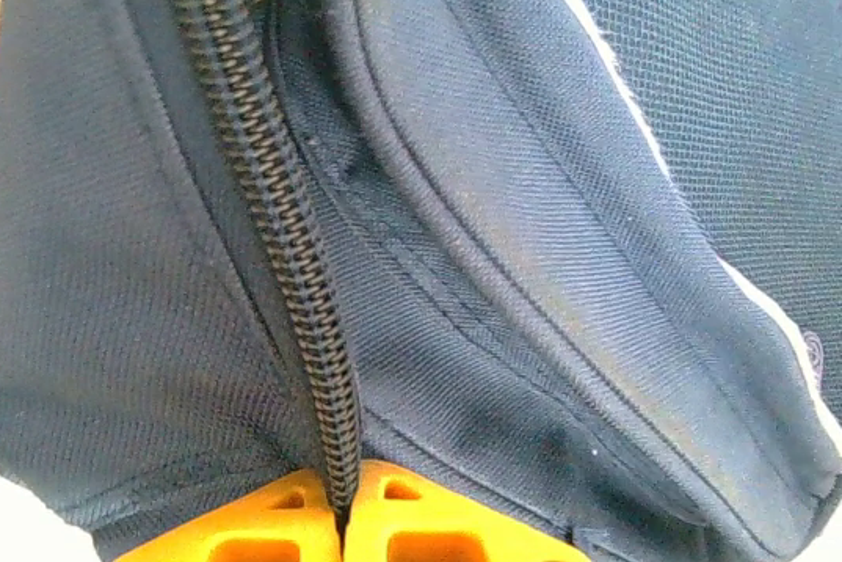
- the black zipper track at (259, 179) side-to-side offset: Left 1.0 centimetres.
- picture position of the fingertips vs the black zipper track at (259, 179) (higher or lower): Lower.
